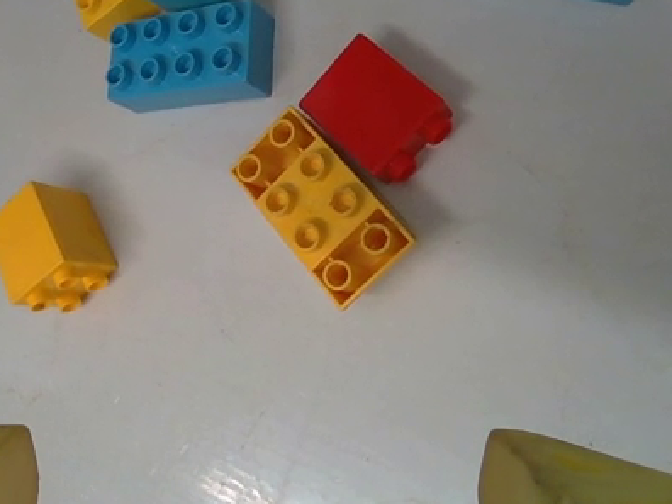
Tapping the red block at (379,112) on its left side as the camera sees it: will that move the red block at (379,112) away from the small yellow block at (46,238)?
Answer:
Yes
If this image loads line by line from the top down, which of the red block at (379,112) or the small yellow block at (46,238) appears on screen first?
Answer:
The red block
Suppose a gust pushed the small yellow block at (46,238) rightward in the camera's view. Would that bring it nearer to the red block at (379,112) side to side?
Answer:
Yes
If the items were listed from top to bottom as they appear in the image, would the small yellow block at (46,238) come before the red block at (379,112)?
Answer:
No
